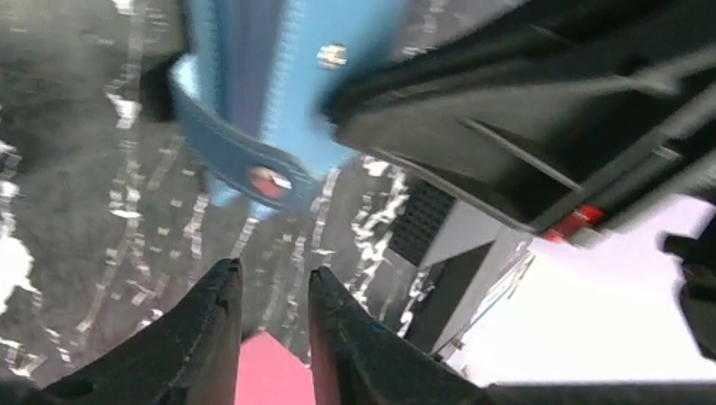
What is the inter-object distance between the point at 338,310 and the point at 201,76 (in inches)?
3.35

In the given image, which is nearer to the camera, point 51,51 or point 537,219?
point 51,51

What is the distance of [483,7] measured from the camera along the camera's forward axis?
0.991 feet

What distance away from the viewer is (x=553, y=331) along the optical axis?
0.94 metres

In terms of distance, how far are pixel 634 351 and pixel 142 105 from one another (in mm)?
854

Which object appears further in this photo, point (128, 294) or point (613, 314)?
point (613, 314)

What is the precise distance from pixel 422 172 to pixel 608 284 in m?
0.73

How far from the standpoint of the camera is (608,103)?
187 millimetres

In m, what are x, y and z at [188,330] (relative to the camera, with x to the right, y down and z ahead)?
(-0.027, 0.020, 0.094)

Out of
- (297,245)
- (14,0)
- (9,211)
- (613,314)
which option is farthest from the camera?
(613,314)

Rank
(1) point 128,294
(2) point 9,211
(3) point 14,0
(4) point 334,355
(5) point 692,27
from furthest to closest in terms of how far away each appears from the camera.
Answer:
1. (1) point 128,294
2. (5) point 692,27
3. (2) point 9,211
4. (3) point 14,0
5. (4) point 334,355

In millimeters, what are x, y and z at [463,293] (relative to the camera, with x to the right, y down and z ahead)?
(88, 78, 541)

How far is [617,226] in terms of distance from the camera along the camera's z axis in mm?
212

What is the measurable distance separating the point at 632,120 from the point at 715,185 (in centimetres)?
7.4

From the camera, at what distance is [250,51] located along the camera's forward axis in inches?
6.01

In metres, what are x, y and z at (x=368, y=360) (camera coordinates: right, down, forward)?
(0.001, 0.022, 0.086)

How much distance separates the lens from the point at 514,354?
993mm

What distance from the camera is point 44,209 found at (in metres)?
0.15

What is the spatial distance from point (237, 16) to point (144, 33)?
0.076 feet

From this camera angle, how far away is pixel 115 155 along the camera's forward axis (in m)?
0.16

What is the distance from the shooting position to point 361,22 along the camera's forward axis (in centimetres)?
17.2

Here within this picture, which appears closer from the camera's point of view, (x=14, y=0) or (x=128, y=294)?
(x=14, y=0)

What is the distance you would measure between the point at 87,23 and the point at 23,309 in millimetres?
83
